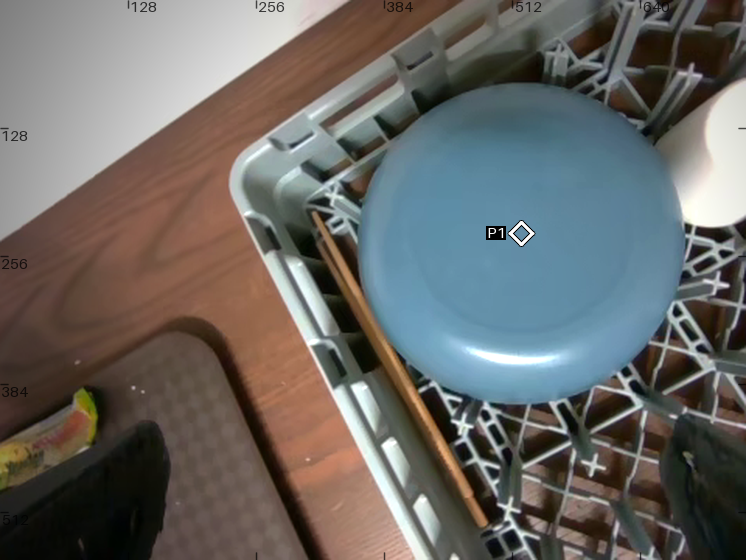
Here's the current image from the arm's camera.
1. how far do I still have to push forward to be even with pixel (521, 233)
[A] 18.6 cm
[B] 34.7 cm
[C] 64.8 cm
[A]
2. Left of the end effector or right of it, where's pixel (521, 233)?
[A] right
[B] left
[A]
